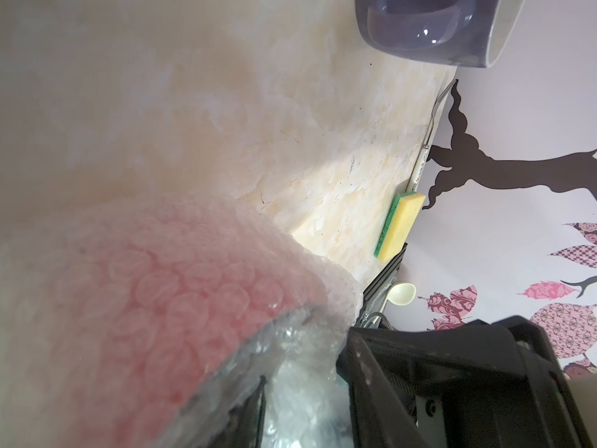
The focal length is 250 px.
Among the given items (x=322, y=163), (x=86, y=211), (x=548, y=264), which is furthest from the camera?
(x=548, y=264)

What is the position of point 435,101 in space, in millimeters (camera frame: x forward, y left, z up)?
(382, -216, 180)

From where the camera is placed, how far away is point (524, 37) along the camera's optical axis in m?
0.388

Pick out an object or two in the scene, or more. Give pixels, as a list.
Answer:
- red mug (177, 302)

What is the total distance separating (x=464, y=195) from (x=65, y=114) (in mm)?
615

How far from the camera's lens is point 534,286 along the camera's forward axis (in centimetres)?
49.1

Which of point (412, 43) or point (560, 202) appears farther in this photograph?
point (560, 202)

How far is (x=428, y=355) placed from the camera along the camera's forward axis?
11.1 cm

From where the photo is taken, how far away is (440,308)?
64.1 cm

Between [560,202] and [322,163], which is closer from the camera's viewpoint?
[322,163]

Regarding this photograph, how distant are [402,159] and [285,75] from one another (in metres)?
0.272

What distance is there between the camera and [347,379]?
100 millimetres

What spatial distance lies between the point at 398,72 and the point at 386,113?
3.7 centimetres

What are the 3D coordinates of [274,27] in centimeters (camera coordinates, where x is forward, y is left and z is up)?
(13.1, 1.2, 9.8)

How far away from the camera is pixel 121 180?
106mm

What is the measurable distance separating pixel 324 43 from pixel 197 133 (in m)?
0.104

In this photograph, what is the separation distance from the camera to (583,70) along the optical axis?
0.361 meters

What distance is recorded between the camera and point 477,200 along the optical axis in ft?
1.673
